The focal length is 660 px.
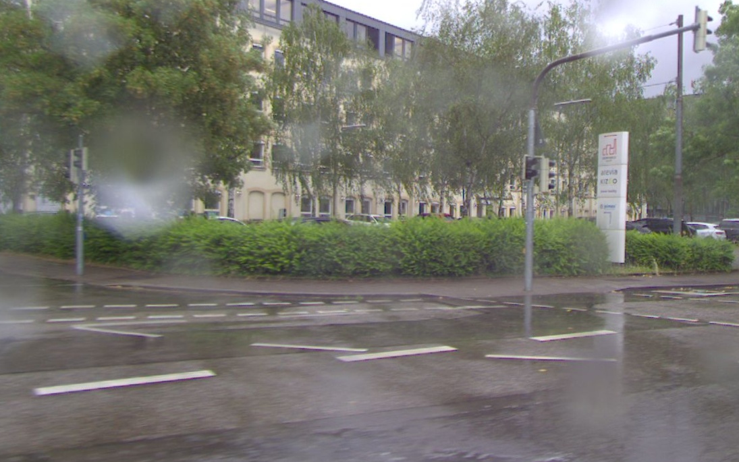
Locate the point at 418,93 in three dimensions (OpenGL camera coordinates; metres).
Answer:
(1.94, 5.22, -26.10)

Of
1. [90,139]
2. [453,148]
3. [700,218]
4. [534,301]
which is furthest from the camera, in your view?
[700,218]

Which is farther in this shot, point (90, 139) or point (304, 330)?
point (90, 139)

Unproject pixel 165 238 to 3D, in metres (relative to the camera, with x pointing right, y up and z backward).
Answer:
(-5.17, -0.18, -17.78)

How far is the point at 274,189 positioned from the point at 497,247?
127ft

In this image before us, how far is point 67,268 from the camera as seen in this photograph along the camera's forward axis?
1875cm

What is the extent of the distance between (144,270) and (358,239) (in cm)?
593

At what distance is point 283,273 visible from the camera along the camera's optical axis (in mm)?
16360

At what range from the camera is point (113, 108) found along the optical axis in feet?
61.3

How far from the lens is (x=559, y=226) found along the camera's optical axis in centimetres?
1878

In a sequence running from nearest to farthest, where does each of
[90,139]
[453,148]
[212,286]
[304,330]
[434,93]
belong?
[212,286] → [304,330] → [90,139] → [434,93] → [453,148]

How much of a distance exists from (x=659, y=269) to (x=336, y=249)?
10.4 meters

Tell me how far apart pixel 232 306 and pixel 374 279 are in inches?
138

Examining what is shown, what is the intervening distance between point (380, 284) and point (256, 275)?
3.44m

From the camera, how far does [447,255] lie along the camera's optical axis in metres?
16.6

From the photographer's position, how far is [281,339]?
16.3m

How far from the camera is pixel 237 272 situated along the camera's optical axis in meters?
16.5

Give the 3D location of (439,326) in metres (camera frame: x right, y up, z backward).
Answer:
(1.79, -2.31, -16.65)

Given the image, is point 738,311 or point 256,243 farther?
point 256,243

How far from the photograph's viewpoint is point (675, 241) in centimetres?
2035

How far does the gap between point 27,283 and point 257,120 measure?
9.94 m

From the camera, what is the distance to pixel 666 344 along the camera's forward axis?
806 cm

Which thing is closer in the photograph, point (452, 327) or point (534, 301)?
point (452, 327)
